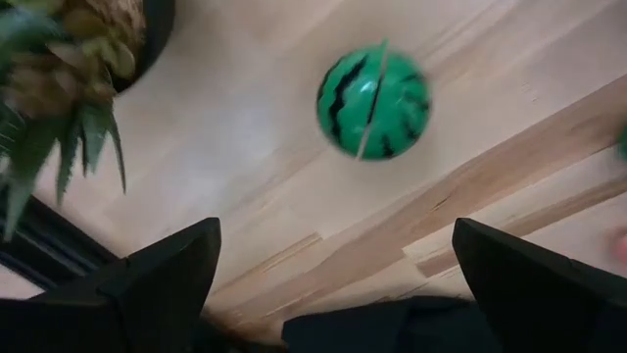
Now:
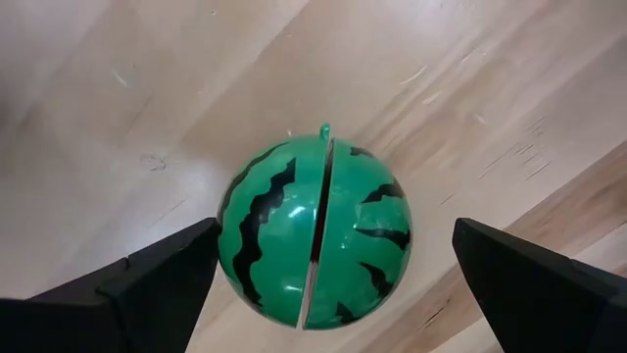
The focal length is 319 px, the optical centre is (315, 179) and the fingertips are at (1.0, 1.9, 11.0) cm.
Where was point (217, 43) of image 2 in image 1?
out of view
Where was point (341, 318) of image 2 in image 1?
[385, 151]
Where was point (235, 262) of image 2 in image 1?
[330, 109]
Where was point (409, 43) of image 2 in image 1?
out of view
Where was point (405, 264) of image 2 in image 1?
[424, 122]
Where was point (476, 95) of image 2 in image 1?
[495, 37]
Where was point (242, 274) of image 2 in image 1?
[333, 115]
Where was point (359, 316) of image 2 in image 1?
[395, 154]
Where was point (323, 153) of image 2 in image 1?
[383, 55]
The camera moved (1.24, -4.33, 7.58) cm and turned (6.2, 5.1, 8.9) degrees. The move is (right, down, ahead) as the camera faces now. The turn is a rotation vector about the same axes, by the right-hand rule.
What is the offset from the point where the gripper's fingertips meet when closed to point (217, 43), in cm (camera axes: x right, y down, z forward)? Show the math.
Same point in image 1: out of view, so can't triangulate
Estimated depth ~ 10.8 cm
Right of the camera = (x - centre x) * depth / focal length = (217 - 315) * 10.8 / 319 = -3.3 cm
Down from the camera = (y - centre y) * depth / focal length = (43 - 179) * 10.8 / 319 = -4.6 cm
From the fingertips = (right, down, depth) - fingertips = (-3.3, -4.6, 10.8) - (1.0, 1.9, 11.0) = (-4.3, -6.5, -0.2) cm
If I closed now, would that point be between the fingertips? no
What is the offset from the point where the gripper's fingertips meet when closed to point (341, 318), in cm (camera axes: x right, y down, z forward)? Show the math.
Same point in image 1: (385, 151)
Lens distortion: small
Without the rotation = (385, 151) rotated by (-6.2, -5.1, -8.9) degrees = (353, 178)
Disparity in y = 178 - 318 = -140 px
Pixels from centre = 178 - 179 = -1 px
Depth = (focal length * move down - pixels from centre * move ahead) / disparity = (319 * (-4.33) - (-1) * 7.58) / (-140) = (-1381.27 - (-7.58)) / (-140) = -1373.69 / (-140) = 9.8 cm
Right of the camera = (x - centre x) * depth / focal length = (341 - 315) * 9.8 / 319 = 0.8 cm
Down from the camera = (y - centre y) * depth / focal length = (318 - 179) * 9.8 / 319 = 4.3 cm
From the fingertips = (right, down, depth) - fingertips = (0.8, 4.3, 9.8) - (1.0, 1.9, 11.0) = (-0.2, 2.4, -1.2) cm
If I closed now, would that point be between the fingertips? no
